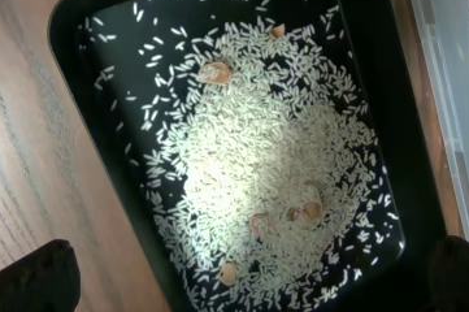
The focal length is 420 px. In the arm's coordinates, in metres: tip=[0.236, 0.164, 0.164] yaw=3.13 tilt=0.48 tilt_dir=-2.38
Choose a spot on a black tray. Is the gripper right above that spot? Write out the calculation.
Black tray: pixel (380, 306)
Spot straight below the gripper: (150, 131)
Gap right in the image ~ 0.169 m
Gap up in the image ~ -0.143 m
Image right, in the arm's axes = (cos(yaw), sin(yaw)) = (cos(3.13), sin(3.13)) = (-1.000, 0.012)
Image up, in the arm's axes = (-sin(yaw), cos(yaw)) = (-0.012, -1.000)
Move = gap right * image right + gap up * image up = 0.169 * (-1.000, 0.012) + (-0.143) * (-0.012, -1.000) = (-0.167, 0.145) m
Target = tip + move = (0.236, 0.164) + (-0.167, 0.145) = (0.069, 0.309) m
Length of the move = sqrt((-0.167)**2 + 0.145**2) = 0.221 m
Lined up (within 0.02 m)? 0.221 >= 0.02, so no
